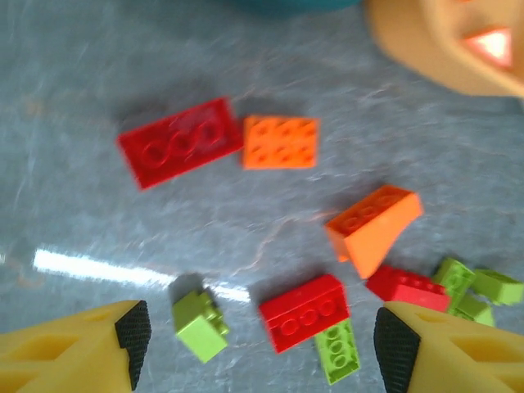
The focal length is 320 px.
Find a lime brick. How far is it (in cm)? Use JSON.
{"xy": [337, 353], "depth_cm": 26.6}
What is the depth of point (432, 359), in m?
0.065
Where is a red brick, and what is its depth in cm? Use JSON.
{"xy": [304, 311], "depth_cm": 23.3}
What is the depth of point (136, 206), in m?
0.200
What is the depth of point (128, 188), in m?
0.196
